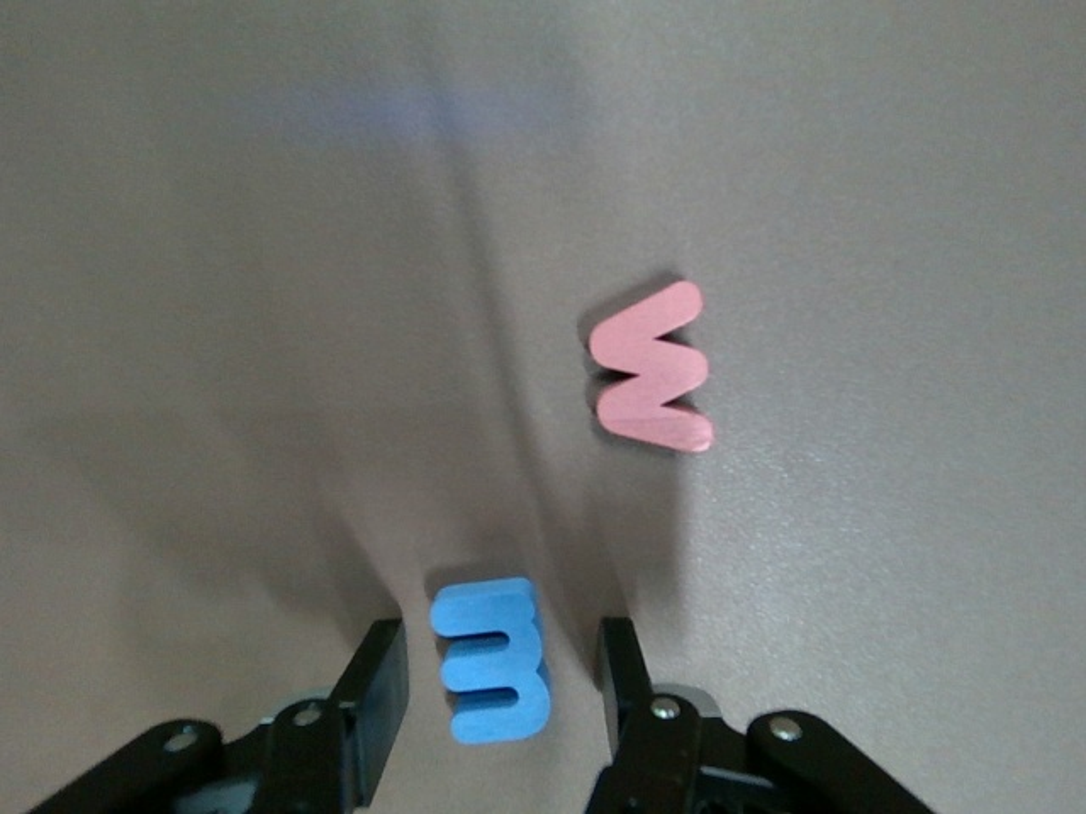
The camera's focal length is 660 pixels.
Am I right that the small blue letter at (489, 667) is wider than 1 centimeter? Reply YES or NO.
YES
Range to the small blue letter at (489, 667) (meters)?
0.152
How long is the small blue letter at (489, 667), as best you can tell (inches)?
1.5
